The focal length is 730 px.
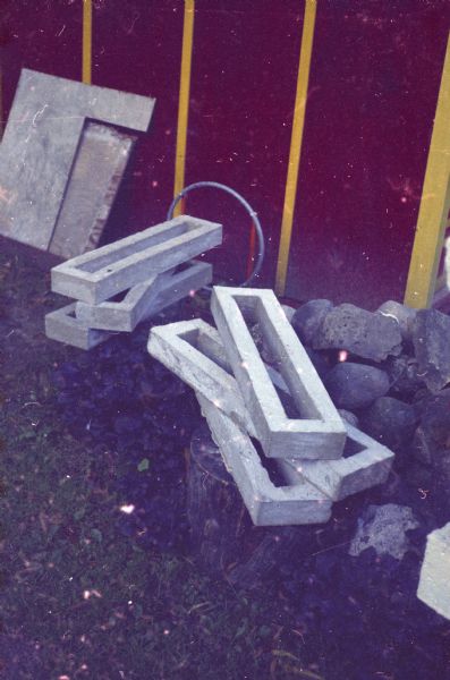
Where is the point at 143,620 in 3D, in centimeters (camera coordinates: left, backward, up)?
(36, -320, -123)

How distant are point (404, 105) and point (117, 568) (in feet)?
10.6

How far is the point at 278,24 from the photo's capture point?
498 cm

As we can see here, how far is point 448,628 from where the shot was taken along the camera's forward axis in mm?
2938

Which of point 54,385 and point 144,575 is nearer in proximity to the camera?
point 144,575

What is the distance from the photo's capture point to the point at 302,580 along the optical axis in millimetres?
3205

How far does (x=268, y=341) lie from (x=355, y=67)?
6.77 ft

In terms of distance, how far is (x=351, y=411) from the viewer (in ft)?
12.2

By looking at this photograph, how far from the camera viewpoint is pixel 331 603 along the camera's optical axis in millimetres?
3084

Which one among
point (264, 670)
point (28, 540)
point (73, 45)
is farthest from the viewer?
point (73, 45)

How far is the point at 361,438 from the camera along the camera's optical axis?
11.0ft

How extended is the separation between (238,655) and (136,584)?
578 mm

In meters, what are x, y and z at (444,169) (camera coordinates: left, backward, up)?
(-1.37, -4.57, 1.06)

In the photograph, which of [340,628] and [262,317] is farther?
[262,317]

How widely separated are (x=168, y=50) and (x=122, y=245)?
6.30 ft

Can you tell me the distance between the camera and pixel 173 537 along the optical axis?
3.54 meters

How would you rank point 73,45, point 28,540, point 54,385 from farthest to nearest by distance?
point 73,45 > point 54,385 > point 28,540

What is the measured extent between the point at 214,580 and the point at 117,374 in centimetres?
134

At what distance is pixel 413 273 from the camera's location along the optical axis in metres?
4.89

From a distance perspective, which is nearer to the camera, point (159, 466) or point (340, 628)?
point (340, 628)

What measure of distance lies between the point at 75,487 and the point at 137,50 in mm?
3583

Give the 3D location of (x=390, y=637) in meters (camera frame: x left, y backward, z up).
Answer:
(-0.68, -3.00, -1.22)

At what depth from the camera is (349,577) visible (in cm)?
309
